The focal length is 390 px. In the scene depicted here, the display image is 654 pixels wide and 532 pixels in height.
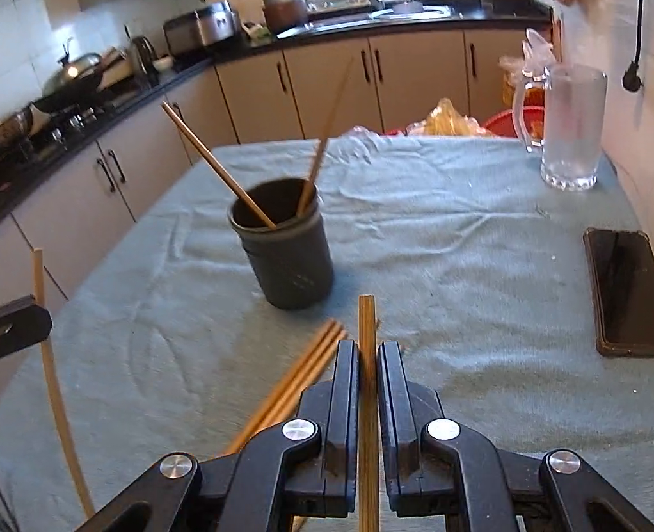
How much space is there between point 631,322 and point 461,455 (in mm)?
298

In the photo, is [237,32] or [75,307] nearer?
[75,307]

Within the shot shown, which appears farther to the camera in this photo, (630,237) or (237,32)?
(237,32)

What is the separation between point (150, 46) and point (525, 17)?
1.73 metres

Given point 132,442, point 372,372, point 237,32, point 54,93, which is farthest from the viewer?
point 237,32

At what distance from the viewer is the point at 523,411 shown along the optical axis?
0.25 meters

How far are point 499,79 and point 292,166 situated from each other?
1096 millimetres

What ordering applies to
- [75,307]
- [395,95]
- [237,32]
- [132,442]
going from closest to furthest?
1. [132,442]
2. [75,307]
3. [395,95]
4. [237,32]

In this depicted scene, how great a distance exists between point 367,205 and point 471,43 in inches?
44.48

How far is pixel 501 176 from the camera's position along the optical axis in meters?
0.48

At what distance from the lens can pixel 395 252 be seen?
404 mm

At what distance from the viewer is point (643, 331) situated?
9.75 inches

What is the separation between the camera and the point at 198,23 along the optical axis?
1.43m

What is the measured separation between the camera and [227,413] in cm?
30.1

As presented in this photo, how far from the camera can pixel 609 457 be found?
19.5 centimetres

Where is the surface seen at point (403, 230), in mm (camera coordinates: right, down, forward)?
(85, -39, 430)

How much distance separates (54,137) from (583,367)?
4.790ft

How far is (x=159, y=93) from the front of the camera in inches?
51.13

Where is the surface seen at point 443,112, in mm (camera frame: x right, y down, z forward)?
(270, -358, 842)

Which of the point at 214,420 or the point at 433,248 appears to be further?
the point at 433,248

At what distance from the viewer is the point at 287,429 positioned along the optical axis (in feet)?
0.26

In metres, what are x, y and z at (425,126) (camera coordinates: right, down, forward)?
(0.234, -0.334, 0.878)

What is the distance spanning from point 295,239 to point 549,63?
1.11 meters
